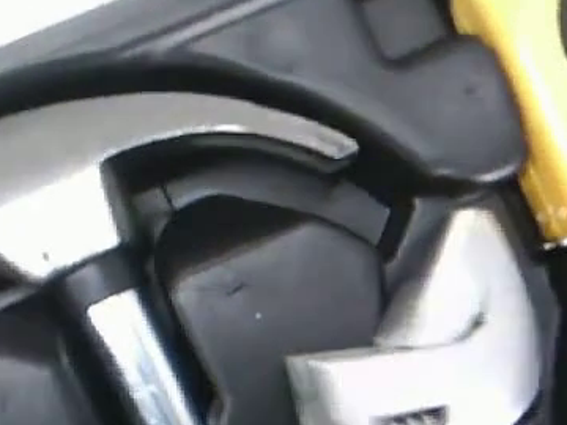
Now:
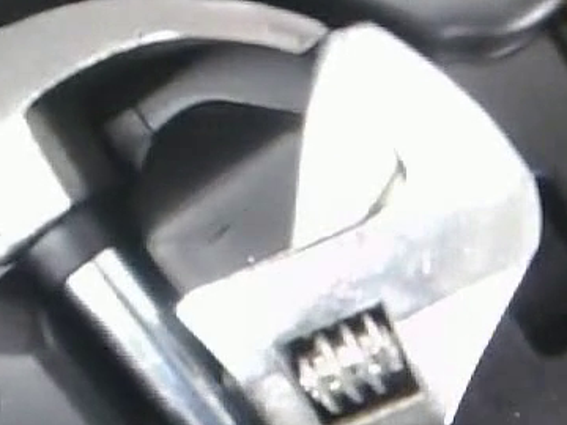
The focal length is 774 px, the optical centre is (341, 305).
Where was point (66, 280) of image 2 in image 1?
[87, 309]
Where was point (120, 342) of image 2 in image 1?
[123, 370]
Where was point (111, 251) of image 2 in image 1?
[134, 290]
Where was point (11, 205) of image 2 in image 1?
[64, 235]
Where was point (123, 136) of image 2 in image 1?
[149, 207]
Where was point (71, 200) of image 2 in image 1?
[119, 241]
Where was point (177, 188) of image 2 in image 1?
[202, 250]
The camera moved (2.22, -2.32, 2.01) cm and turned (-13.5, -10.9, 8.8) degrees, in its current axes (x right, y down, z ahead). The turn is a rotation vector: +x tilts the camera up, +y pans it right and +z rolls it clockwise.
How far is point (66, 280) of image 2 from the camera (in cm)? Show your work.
Same point in image 1: (87, 309)
Lens distortion: small
Corrected for the turn = (87, 309) rotated by (13.5, 10.9, -8.8) degrees = (228, 155)
Disparity in x = 228 − 66 = 162 px
Pixels from centre = 228 − 341 = -113 px
Depth = (focal length × move right − pixels from centre × move ahead) / disparity = (774 × 2.22 − (-113) × 2.01) / 162 = (1718.28 − (-227.13)) / 162 = 1945.41 / 162 = 12.0 cm
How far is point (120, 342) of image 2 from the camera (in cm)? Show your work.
Same point in image 1: (123, 370)
Lens distortion: small
Corrected for the turn = (123, 370) rotated by (13.5, 10.9, -8.8) degrees = (273, 208)
Disparity in x = 273 − 120 = 153 px
Pixels from centre = 273 − 341 = -68 px
Depth = (focal length × move right − pixels from centre × move ahead) / disparity = (774 × 2.22 − (-68) × 2.01) / 153 = (1718.28 − (-136.68)) / 153 = 1854.96 / 153 = 12.1 cm
